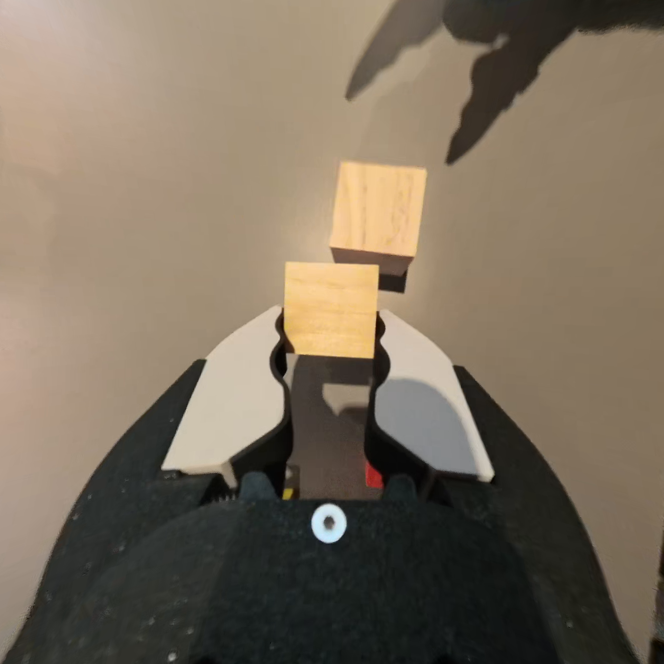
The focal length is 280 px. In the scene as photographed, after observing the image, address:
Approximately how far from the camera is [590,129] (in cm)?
20.1

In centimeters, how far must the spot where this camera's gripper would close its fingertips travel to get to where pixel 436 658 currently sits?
12.0

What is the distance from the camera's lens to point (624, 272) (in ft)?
0.646

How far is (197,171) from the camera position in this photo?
22.6cm

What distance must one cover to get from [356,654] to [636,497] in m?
0.268

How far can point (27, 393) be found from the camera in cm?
23.2

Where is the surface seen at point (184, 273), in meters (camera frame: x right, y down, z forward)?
(-0.119, -0.047, 0.224)

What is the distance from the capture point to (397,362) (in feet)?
0.304

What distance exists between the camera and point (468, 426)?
0.237 ft

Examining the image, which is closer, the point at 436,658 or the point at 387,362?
the point at 436,658

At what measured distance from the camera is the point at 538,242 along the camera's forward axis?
20.2cm

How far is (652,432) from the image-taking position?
0.192 meters

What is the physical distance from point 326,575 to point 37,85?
1.328 feet

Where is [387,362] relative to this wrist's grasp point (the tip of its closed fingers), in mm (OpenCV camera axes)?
(20, 20, -49)

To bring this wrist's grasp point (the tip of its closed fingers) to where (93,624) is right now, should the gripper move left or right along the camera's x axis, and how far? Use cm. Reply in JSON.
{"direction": "left", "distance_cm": 3.2}

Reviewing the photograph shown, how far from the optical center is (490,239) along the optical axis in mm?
205

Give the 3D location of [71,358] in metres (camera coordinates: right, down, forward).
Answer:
(-0.215, 0.022, 0.230)

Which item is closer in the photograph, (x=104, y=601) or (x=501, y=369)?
(x=104, y=601)

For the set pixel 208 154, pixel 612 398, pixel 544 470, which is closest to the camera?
pixel 544 470

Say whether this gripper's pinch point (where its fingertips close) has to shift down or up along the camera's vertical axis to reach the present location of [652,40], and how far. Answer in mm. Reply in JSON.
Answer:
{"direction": "up", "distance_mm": 198}

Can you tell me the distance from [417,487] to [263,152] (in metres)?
0.249

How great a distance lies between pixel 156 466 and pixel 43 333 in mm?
267

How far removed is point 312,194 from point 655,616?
19.16 inches

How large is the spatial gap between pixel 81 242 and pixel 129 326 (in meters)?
0.083

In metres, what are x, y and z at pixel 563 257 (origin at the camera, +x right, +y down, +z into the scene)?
(0.167, -0.054, 0.201)

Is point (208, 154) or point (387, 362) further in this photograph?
point (208, 154)

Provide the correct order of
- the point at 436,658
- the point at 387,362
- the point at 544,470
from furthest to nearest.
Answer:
the point at 387,362 > the point at 544,470 > the point at 436,658
